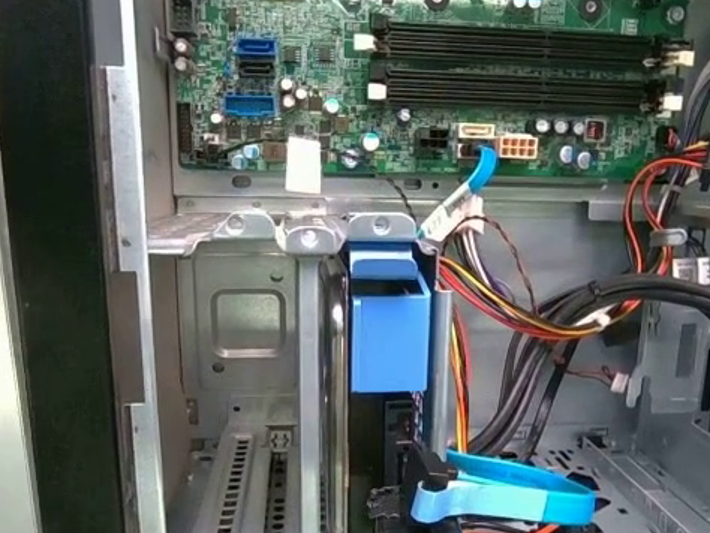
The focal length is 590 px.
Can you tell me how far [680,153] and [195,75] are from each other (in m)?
0.23

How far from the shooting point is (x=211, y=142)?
0.29 m

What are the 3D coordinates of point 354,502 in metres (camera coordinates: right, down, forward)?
(0.000, 0.070, 0.172)

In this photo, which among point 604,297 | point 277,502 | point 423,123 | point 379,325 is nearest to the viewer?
point 379,325

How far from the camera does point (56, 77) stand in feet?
0.42

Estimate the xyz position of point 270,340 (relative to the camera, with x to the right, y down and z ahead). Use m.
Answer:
(-0.046, 0.040, 0.322)

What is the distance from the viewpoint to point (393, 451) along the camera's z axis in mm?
171

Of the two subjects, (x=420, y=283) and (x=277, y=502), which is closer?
(x=420, y=283)

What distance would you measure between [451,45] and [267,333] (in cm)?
17.3

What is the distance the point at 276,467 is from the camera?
27.6 cm

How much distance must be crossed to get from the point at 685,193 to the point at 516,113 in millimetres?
99

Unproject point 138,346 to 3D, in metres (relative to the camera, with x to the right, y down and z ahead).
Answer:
(-0.053, 0.020, 0.145)

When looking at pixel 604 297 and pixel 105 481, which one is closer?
pixel 105 481

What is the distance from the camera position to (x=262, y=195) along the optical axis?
29.9 cm

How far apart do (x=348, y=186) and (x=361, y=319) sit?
0.15 m

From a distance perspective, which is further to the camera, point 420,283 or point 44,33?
point 420,283

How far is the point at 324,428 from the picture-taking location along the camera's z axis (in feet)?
0.56

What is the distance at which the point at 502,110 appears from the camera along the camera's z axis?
0.970 ft

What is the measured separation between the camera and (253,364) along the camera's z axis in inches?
12.69

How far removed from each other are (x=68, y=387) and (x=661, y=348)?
25.8 centimetres

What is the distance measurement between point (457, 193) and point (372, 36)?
0.08 metres

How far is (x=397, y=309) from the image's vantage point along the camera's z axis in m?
0.16

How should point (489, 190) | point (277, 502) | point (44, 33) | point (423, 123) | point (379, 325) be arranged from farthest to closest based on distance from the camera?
point (489, 190), point (423, 123), point (277, 502), point (379, 325), point (44, 33)
